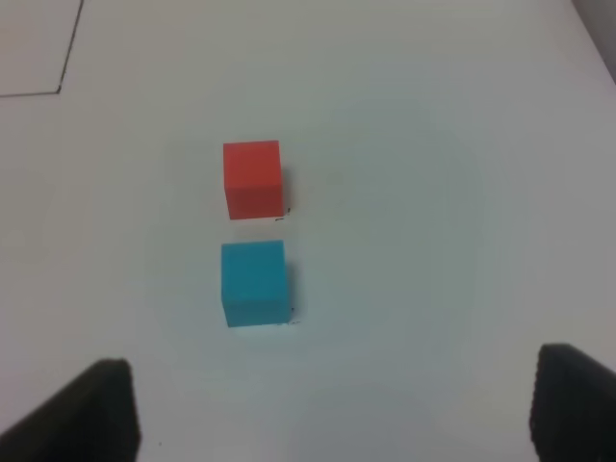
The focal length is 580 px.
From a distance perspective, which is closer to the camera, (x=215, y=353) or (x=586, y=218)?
(x=215, y=353)

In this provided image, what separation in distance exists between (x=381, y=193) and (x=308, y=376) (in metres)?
0.156

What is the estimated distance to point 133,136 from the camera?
477 mm

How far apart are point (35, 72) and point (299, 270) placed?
31.0 centimetres

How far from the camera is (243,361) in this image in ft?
1.215

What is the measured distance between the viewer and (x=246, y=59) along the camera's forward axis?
532 mm

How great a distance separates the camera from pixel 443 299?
394mm

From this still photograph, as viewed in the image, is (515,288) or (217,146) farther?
(217,146)

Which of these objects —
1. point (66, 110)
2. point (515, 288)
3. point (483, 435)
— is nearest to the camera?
point (483, 435)

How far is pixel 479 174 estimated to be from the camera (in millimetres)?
456

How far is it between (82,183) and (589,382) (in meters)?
0.416

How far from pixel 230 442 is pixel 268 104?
0.282m

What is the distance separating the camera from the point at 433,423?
34.8 cm

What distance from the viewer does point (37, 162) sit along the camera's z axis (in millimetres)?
461

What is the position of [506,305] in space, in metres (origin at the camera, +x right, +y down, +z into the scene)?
(0.135, 0.048, 0.391)

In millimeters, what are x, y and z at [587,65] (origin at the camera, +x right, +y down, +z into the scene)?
(254, -152, 528)

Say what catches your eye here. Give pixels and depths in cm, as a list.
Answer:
- red block [253, 178]: 40.2 cm

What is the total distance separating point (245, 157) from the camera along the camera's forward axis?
41.2 centimetres
